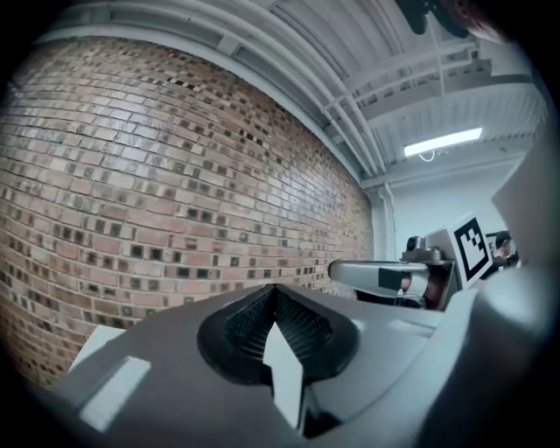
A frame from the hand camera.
What's the 3D distance the spot at [305, 143] to the spot at [323, 274], in cm? Round it. Answer in JSON.
=> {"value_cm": 120}
What's the range from the camera to the spot at [321, 157], in cm? Round it. Answer in JSON.
=> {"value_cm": 129}
Camera-to-spot at [327, 244] range, in cm? Round it. Answer in JSON.
=> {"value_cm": 113}
